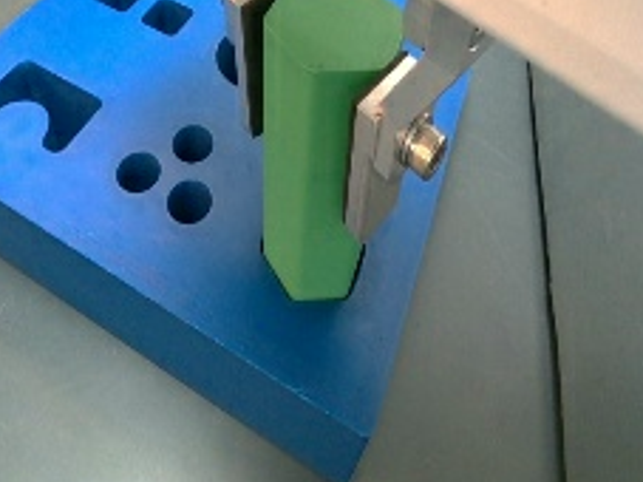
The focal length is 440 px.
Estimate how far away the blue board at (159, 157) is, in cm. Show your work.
Actual size ≈ 23.1 cm
Opposite edges: (28, 11), (380, 403)
Size in the image = sqrt((380 - 28)^2 + (403 - 11)^2) = 527 px
Depth = focal length * actual size / size in the image = 440 * 23.1 / 527 = 19.3 cm
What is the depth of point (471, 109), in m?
0.31
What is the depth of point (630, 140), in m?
0.24
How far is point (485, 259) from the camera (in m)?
0.25
